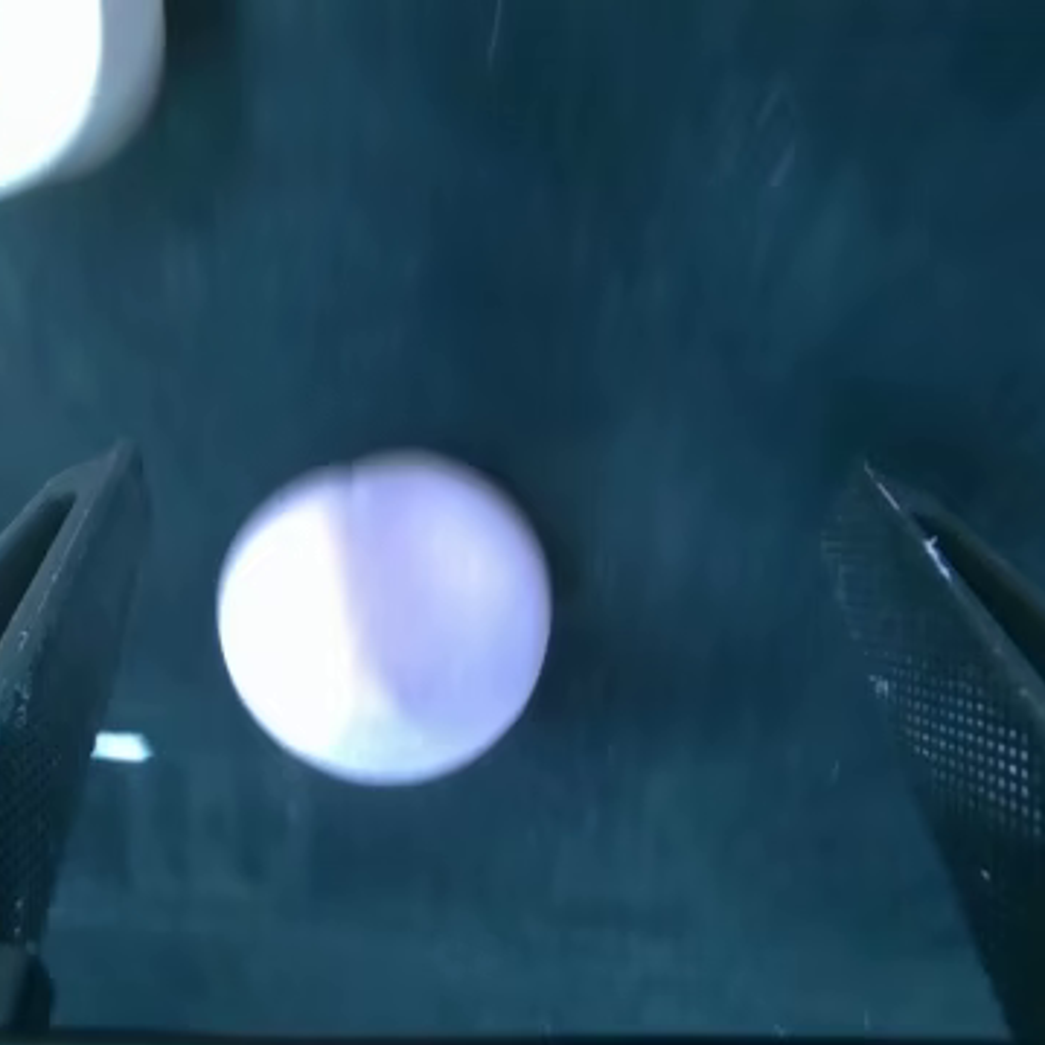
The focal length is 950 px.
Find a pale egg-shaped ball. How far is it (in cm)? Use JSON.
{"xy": [382, 618], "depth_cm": 17.5}
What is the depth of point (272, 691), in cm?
18.5
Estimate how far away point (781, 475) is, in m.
0.207
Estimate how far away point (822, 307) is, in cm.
18.9
